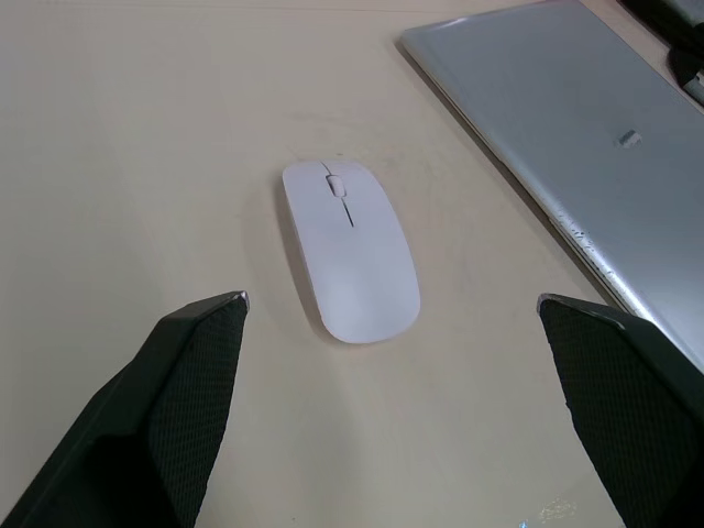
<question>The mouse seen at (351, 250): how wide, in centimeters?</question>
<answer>approximately 5.6 cm</answer>
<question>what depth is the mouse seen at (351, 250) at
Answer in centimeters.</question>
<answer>approximately 22.0 cm</answer>
